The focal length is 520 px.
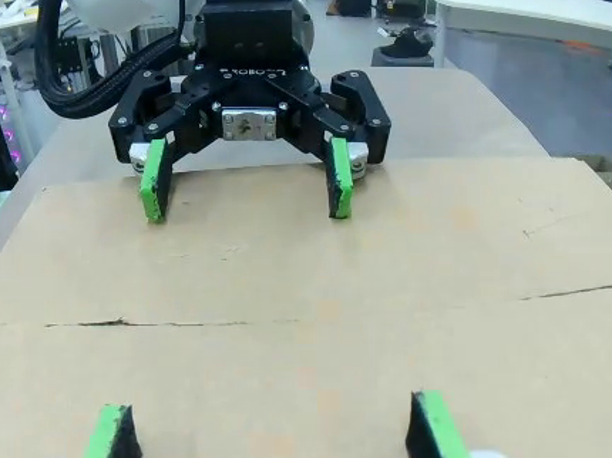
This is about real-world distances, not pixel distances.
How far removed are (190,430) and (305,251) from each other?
0.367 feet

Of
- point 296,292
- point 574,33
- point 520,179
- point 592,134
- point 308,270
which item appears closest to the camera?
point 296,292

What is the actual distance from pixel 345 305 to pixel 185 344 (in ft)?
0.199

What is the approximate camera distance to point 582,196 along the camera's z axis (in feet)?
0.879

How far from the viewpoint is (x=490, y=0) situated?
133.7 cm

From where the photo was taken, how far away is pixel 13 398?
14.6 centimetres

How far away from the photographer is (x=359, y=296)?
19.5 cm

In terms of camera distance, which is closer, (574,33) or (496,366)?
(496,366)

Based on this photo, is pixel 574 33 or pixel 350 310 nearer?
pixel 350 310

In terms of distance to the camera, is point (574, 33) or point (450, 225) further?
point (574, 33)

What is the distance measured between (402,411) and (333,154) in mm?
139

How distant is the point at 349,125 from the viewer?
0.264m

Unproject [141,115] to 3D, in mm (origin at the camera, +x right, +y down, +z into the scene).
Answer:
(-92, -66, 278)

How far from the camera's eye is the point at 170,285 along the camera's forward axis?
0.707 ft

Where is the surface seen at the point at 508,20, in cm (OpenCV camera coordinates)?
(58.8, -59.8, 131.6)

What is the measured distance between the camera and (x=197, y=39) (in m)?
0.299

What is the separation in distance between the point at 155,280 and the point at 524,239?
6.66 inches

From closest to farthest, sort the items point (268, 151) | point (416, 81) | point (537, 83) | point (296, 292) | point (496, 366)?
point (496, 366) < point (296, 292) < point (268, 151) < point (416, 81) < point (537, 83)

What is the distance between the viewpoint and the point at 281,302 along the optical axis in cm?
19.2

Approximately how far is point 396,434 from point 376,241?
0.113 metres

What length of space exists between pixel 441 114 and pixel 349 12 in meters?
3.747

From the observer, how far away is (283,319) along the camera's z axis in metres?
0.184

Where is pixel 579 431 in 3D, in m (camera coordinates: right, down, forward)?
(0.090, 0.063, 0.141)
